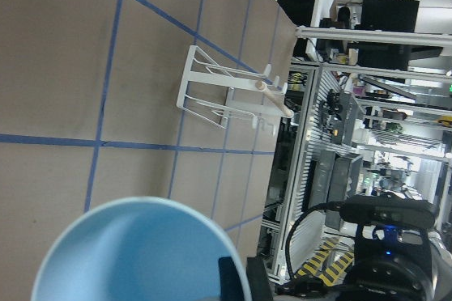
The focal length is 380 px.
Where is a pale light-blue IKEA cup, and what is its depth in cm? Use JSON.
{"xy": [137, 257], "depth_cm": 18.8}
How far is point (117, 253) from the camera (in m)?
0.180
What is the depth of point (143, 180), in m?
0.575
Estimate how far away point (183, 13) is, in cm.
57.9
